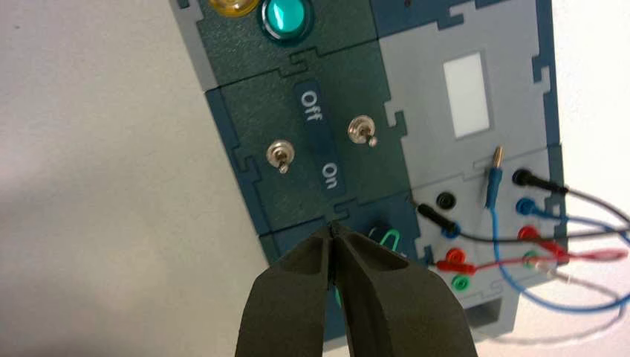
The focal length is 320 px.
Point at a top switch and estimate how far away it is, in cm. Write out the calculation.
Pixel: (362, 133)
Opposite edges: (360, 143), (366, 115)
Size in the image = √((366 - 360)² + (143 - 115)²) = 29 px
Real size ≈ 1.8 cm
Distance = focal length · real size / size in the image = 320 · 1.8 / 29 = 19.9 cm
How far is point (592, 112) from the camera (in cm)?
21.3
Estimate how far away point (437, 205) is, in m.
0.22
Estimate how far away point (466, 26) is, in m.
0.19
